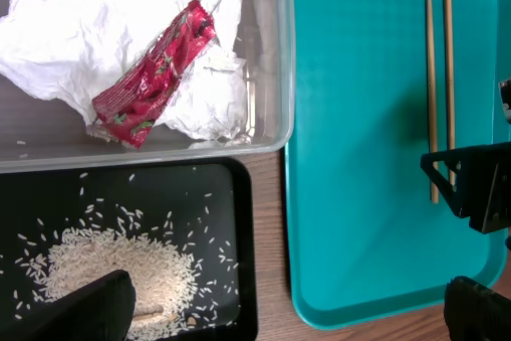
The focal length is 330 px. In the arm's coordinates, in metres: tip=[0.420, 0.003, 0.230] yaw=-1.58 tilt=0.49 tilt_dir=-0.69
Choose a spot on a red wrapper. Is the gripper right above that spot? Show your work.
Red wrapper: pixel (131, 105)
Going straight down, the gripper lands at: (213, 188)
Gap right in the image ≈ -0.064 m
Gap up in the image ≈ 0.071 m
Image right, in the arm's axes = (cos(yaw), sin(yaw)) = (cos(-1.58), sin(-1.58)) = (-0.009, -1.000)
Image up, in the arm's axes = (-sin(yaw), cos(yaw)) = (1.000, -0.009)
Move = gap right × image right + gap up × image up = -0.064 × (-0.009, -1.000) + 0.071 × (1.000, -0.009) = (0.072, 0.063) m
Target = tip + move = (0.420, 0.003) + (0.072, 0.063) = (0.492, 0.066) m
Length of the move = √(0.072² + 0.063²) = 0.096 m
Lined up (within 0.02 m)? 0.096 ≥ 0.02, so no
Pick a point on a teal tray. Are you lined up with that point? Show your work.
Teal tray: pixel (382, 245)
Going straight down, the gripper lands at: (213, 188)
Gap right in the image ≈ 0.196 m
Gap up in the image ≈ -0.075 m
Image right, in the arm's axes = (cos(yaw), sin(yaw)) = (cos(-1.58), sin(-1.58)) = (-0.009, -1.000)
Image up, in the arm's axes = (-sin(yaw), cos(yaw)) = (1.000, -0.009)
Move = gap right × image right + gap up × image up = 0.196 × (-0.009, -1.000) + (-0.075) × (1.000, -0.009) = (-0.077, -0.195) m
Target = tip + move = (0.420, 0.003) + (-0.077, -0.195) = (0.343, -0.192) m
Length of the move = √((-0.077)² + (-0.195)²) = 0.210 m
Lined up (within 0.02 m)? 0.210 ≥ 0.02, so no
